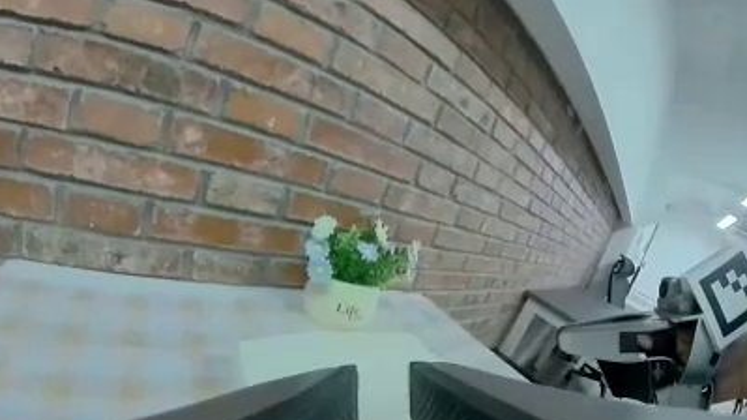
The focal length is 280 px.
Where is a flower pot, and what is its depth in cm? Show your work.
Position in the image: (337, 304)
Edges: (306, 298), (374, 311)
Size in the image = sqrt((374 - 306)**2 + (311 - 298)**2) = 69 px
Real size ~ 11.1 cm
Depth = focal length * real size / size in the image = 280 * 11.1 / 69 = 45.0 cm
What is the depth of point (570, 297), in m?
1.38
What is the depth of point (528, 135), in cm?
73.1
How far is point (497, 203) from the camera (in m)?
0.76
